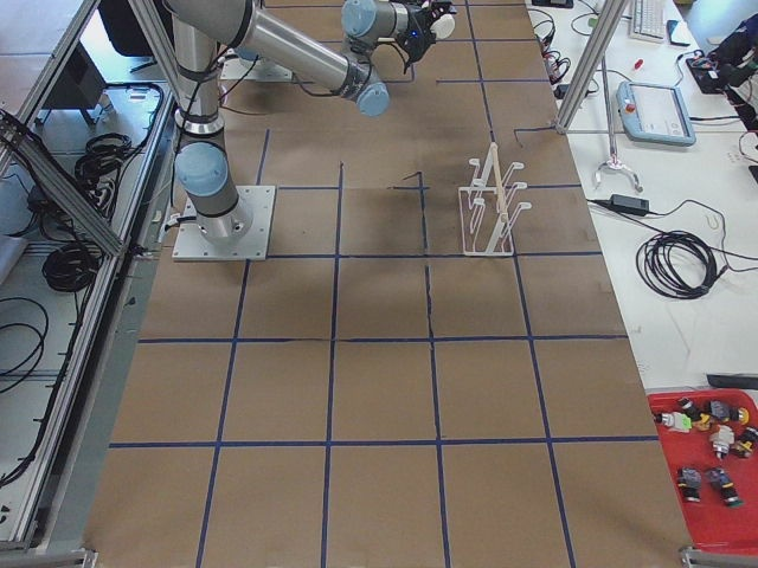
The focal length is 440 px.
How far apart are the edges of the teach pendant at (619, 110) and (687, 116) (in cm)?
22.6
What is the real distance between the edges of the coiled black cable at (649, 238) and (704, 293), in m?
0.202
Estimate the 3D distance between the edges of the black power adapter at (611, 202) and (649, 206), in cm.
11.9
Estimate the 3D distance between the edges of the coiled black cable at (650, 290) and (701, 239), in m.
0.238
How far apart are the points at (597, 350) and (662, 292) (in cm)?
33.5
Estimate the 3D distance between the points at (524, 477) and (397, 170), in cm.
88.8
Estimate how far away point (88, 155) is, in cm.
222.9
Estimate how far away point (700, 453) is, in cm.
98.8
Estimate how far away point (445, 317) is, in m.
1.088
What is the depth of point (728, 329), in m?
1.143
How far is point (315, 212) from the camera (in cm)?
125.4
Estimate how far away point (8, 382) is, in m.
1.678
